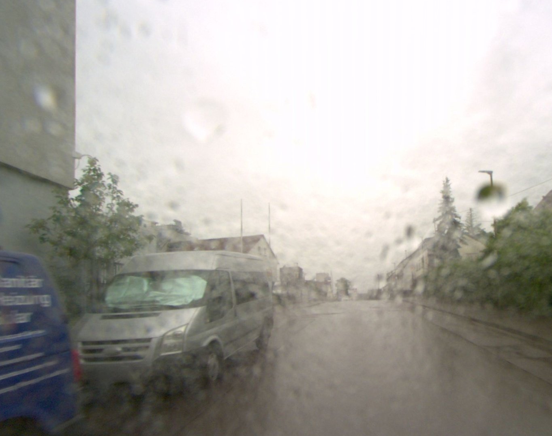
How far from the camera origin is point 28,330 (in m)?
3.16

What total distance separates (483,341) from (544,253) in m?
4.23

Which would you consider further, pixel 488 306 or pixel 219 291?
pixel 488 306

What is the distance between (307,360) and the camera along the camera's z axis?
7634mm

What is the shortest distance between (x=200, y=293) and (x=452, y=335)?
25.3 feet

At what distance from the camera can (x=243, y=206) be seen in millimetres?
33782

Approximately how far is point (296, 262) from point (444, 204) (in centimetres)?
1949

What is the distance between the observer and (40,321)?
3.27 metres

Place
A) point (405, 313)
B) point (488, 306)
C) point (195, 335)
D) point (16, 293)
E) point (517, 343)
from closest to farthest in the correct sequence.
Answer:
point (16, 293)
point (195, 335)
point (517, 343)
point (488, 306)
point (405, 313)

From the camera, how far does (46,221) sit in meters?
14.0

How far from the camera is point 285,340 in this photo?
1062cm

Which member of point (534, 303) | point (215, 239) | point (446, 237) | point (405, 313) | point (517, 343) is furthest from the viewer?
point (215, 239)

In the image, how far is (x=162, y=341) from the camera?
17.0 feet

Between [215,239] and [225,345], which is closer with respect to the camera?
[225,345]

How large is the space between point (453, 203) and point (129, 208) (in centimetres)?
2823

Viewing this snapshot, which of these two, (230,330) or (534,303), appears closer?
(230,330)

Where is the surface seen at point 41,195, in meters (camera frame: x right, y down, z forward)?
(-7.13, -0.53, 14.03)

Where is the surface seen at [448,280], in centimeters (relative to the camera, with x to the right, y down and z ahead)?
(1109, 383, 2153)

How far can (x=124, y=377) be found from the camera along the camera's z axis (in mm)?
4997

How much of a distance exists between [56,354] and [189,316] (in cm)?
258

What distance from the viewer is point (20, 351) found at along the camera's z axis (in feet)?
9.90

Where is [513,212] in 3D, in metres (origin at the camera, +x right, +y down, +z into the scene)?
(13.03, -0.47, 18.27)

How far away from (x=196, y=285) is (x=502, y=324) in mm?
9855
